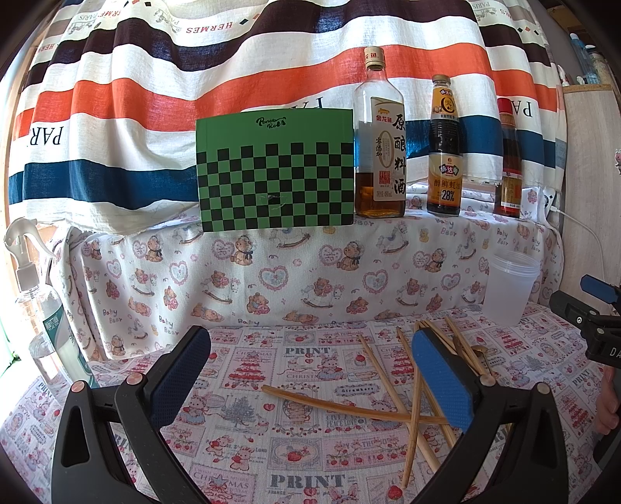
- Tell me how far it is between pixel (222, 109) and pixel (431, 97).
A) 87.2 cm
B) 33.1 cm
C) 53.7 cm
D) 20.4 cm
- B
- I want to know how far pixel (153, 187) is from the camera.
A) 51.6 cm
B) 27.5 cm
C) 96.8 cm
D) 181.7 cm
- B
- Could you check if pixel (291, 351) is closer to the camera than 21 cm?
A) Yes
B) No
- B
